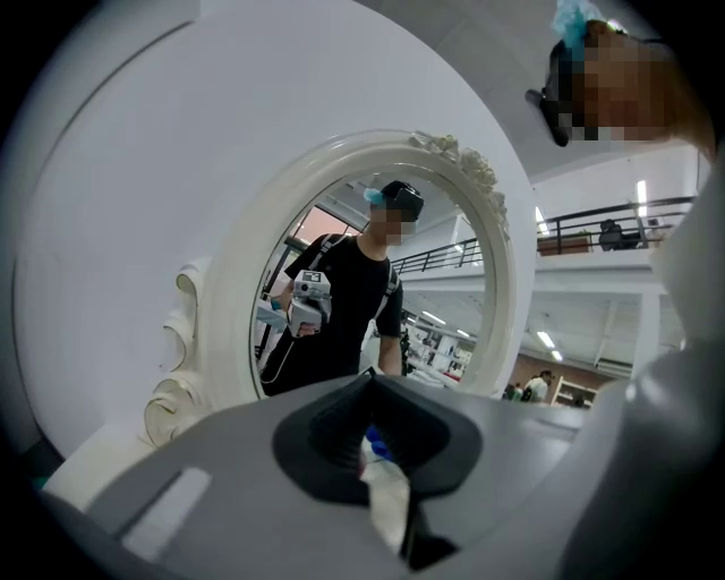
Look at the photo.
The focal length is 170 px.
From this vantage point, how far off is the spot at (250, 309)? About 18.1 cm
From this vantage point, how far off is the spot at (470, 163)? About 25.6 cm
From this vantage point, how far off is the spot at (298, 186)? About 16.9 cm
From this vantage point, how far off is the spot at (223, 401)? About 14.4 cm
